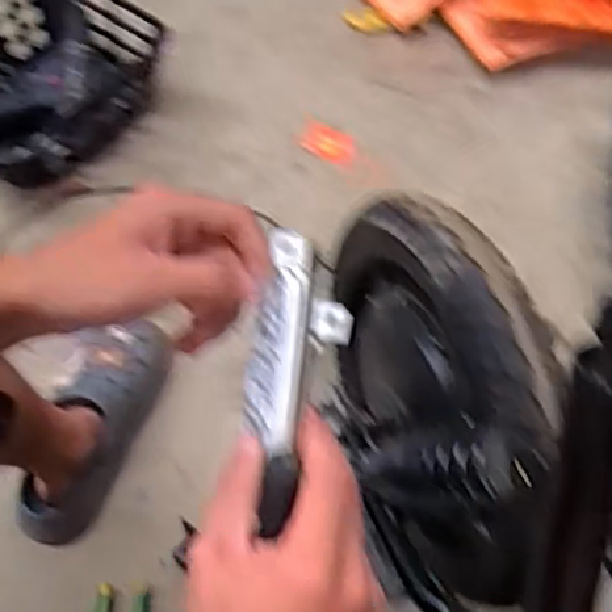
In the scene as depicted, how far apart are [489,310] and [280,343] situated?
219 millimetres

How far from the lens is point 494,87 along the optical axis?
1.210 meters

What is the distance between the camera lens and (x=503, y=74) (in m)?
1.206

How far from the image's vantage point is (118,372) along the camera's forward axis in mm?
872

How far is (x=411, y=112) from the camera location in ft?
3.987

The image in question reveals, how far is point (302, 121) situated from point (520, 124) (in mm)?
341

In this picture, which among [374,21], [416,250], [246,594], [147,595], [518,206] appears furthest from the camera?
[374,21]

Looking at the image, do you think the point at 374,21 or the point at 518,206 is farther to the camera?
the point at 374,21

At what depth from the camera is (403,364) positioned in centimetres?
65.9

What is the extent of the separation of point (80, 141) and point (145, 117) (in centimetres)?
9.9

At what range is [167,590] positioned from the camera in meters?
0.809

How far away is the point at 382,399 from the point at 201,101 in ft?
2.090

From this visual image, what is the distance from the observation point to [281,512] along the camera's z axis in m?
0.323

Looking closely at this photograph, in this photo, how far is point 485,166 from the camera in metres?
1.179

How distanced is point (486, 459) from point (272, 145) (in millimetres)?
848

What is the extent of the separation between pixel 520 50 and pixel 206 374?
72.5 centimetres

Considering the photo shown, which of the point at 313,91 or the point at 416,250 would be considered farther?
the point at 313,91

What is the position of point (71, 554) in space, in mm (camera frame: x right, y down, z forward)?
(-262, 278, 826)

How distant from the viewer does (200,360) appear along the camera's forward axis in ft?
3.017

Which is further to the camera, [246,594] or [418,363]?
[418,363]

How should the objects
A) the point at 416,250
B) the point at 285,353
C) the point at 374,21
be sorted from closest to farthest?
the point at 285,353
the point at 416,250
the point at 374,21

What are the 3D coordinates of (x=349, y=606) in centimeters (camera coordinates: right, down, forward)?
(1.8, 12.3, 30.0)

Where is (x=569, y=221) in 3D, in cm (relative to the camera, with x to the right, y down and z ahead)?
(39.6, -12.6, 113.4)
